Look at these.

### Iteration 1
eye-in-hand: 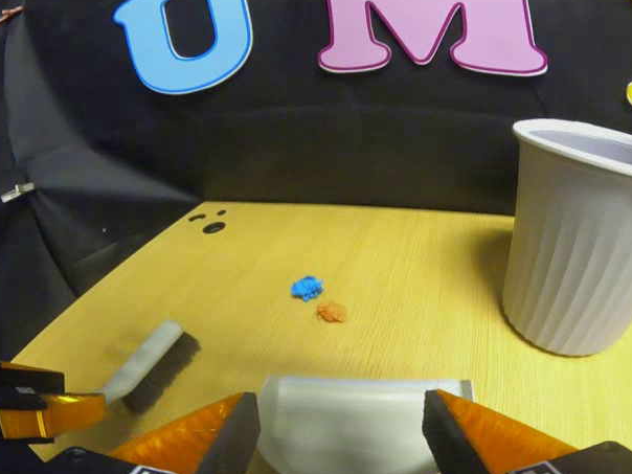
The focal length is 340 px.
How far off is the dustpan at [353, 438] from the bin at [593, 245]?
11.3 in
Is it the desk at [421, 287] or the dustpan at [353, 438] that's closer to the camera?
the dustpan
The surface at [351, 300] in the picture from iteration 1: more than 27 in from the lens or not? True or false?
false
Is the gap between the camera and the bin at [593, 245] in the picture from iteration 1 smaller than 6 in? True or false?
false

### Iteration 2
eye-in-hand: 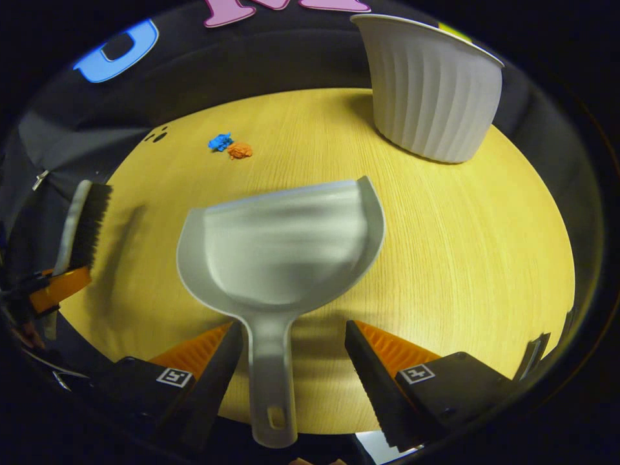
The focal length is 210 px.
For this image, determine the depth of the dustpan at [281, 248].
7.6 in
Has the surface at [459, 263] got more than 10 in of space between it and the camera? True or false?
false
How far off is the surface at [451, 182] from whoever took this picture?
8.6 in
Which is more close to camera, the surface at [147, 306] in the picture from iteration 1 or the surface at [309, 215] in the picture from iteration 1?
the surface at [147, 306] in the picture from iteration 1

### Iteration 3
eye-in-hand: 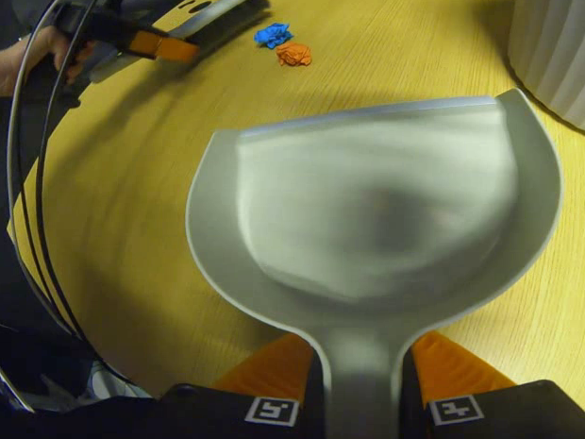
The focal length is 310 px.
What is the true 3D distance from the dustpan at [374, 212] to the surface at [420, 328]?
3.0 in
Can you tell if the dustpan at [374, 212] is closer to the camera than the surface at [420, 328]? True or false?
false
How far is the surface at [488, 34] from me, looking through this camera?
8.5 in

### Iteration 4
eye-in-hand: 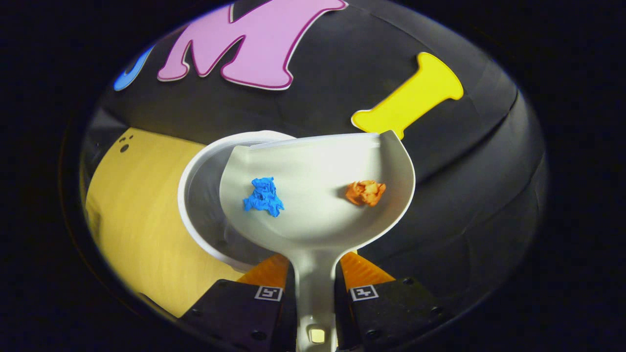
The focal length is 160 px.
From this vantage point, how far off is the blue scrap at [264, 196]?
6.5 in

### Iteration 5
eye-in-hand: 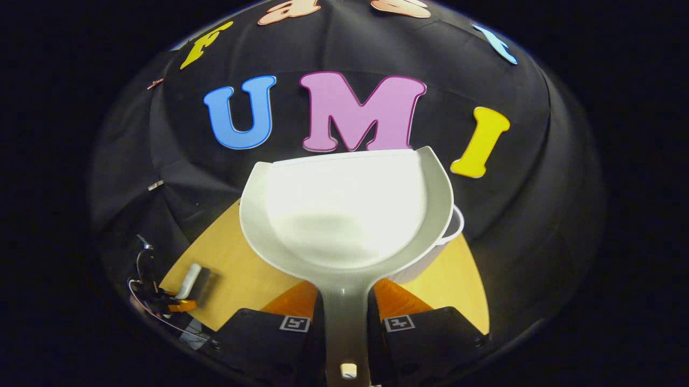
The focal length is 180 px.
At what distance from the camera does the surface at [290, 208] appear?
6.7 in
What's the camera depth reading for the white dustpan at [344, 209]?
6.5 in
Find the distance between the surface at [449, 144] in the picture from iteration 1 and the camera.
20.6 in
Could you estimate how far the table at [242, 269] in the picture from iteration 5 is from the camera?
11.7 in
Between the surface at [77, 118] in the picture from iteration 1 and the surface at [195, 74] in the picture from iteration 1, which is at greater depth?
the surface at [77, 118] in the picture from iteration 1
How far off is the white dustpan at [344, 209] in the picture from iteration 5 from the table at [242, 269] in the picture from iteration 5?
12.2 in
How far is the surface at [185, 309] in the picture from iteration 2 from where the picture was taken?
6.7 in
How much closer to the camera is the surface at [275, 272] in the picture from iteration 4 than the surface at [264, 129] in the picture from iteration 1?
20.3 in
